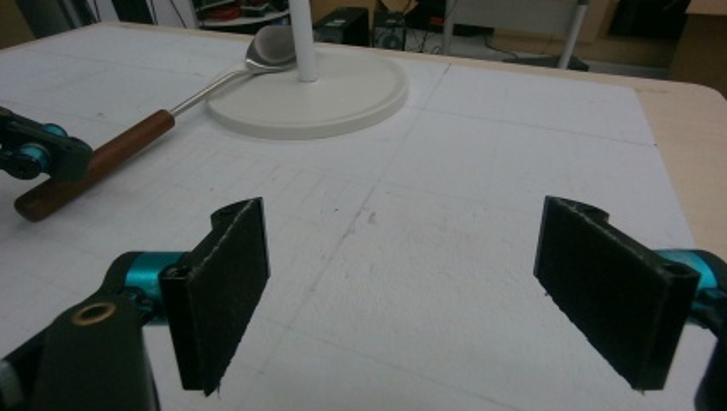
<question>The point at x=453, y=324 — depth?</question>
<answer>18.0 cm</answer>
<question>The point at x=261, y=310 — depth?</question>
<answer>18.7 cm</answer>
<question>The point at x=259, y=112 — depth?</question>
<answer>33.4 cm</answer>
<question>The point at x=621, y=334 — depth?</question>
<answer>7.4 cm</answer>
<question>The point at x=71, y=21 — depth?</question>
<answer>183.1 cm</answer>
